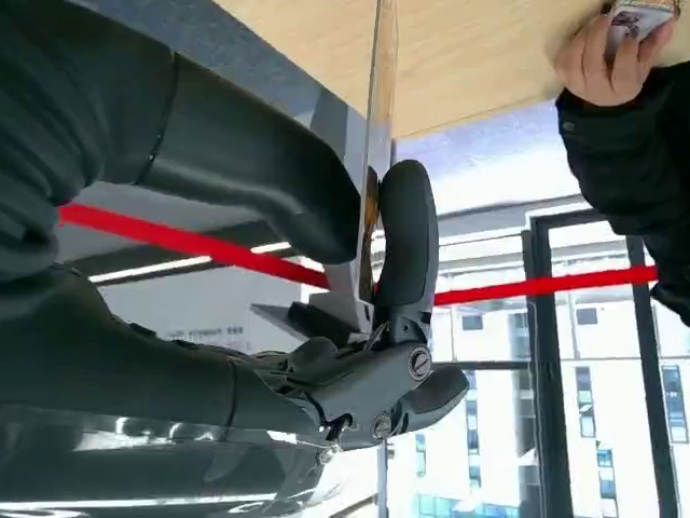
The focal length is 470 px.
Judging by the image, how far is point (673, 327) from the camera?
2.80 metres

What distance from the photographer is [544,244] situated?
3.57m

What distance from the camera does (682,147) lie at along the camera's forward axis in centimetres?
61.6

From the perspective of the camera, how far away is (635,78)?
0.42m

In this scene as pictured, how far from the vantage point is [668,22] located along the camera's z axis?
1.301 ft

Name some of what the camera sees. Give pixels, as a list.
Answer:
- card [383,108]

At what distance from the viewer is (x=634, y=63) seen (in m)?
0.41

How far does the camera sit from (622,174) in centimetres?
55.9

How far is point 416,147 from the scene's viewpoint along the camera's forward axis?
2474 millimetres

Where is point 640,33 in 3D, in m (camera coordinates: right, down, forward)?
(0.278, -0.212, 0.414)

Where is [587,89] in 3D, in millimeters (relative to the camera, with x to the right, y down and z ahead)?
(244, -171, 449)
